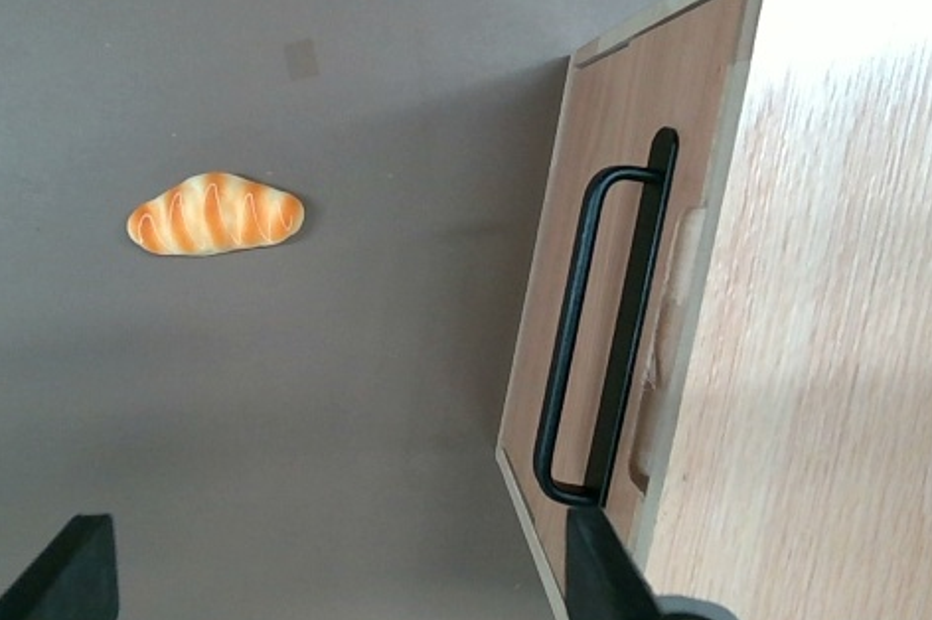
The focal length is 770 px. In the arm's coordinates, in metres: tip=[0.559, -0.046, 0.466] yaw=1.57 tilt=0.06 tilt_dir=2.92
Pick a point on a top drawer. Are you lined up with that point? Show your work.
Top drawer: pixel (601, 182)
Spot straight below the gripper: (367, 245)
Error right in the picture ≈ 0.115 m
Error up in the picture ≈ 0.058 m
Picture right, in the arm's axes = (cos(yaw), sin(yaw)) = (cos(1.57), sin(1.57)) = (0.001, 1.000)
Picture up, in the arm's axes = (-sin(yaw), cos(yaw)) = (-1.000, 0.001)
Move = error right × picture right + error up × picture up = 0.115 × (0.001, 1.000) + 0.058 × (-1.000, 0.001) = (-0.058, 0.115) m
New position = tip + move = (0.559, -0.046) + (-0.058, 0.115) = (0.501, 0.069) m
Length of the move = √((-0.058)² + 0.115²) = 0.129 m
Lined up (within 0.02 m)? 0.129 ≥ 0.02, so no
